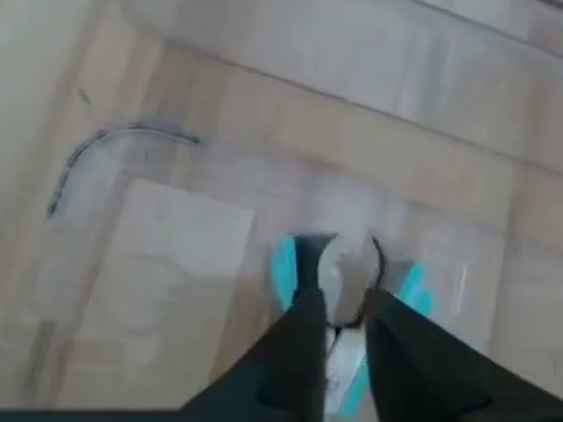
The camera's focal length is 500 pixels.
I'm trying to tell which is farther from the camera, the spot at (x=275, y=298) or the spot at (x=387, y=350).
It would be the spot at (x=275, y=298).
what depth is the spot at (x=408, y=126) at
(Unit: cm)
About 18.8 cm from the camera.
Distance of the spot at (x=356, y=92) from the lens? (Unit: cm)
I'd say 18.7 cm.
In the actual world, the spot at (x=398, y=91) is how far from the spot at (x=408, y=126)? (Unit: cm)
About 1.5 cm, straight-line.
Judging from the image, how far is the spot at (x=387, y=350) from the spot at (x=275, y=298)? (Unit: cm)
Straight line: 8.7 cm.
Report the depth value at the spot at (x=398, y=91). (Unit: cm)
Close to 19.0 cm.
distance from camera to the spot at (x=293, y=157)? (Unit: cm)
Estimated at 17.8 cm.
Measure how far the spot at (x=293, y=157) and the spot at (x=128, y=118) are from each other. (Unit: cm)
About 5.8 cm apart.
